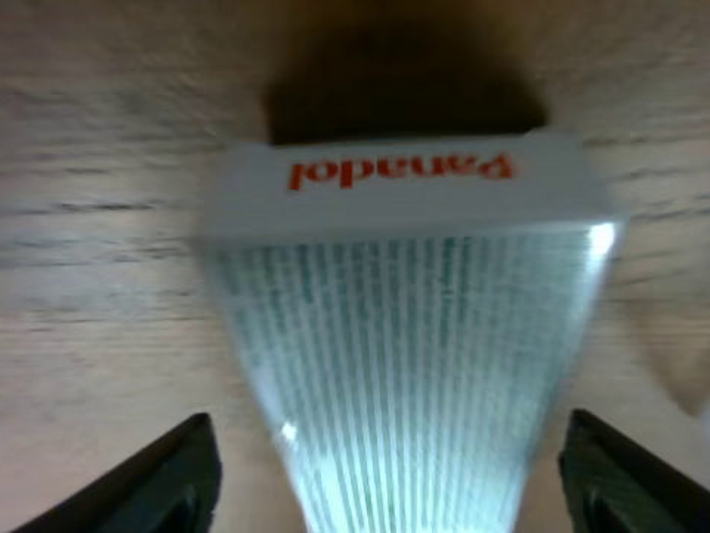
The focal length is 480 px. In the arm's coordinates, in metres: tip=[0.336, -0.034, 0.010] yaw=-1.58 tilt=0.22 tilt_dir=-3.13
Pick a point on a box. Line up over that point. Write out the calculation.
Box: pixel (404, 256)
Spot straight below the gripper: (390, 437)
Gap right in the picture ≈ 0.002 m
Gap up in the picture ≈ 0.049 m
Picture right, in the arm's axes = (cos(yaw), sin(yaw)) = (cos(-1.58), sin(-1.58)) = (-0.009, -1.000)
Picture up, in the arm's axes = (-sin(yaw), cos(yaw)) = (1.000, -0.009)
Move = gap right * picture right + gap up * picture up = 0.002 * (-0.009, -1.000) + 0.049 * (1.000, -0.009) = (0.049, -0.002) m
Target = tip + move = (0.336, -0.034) + (0.049, -0.002) = (0.385, -0.036) m
Distance to move = sqrt(0.049^2 + (-0.002)^2) = 0.049 m
Lined up already (within 0.02 m)? 0.049 >= 0.02, so no
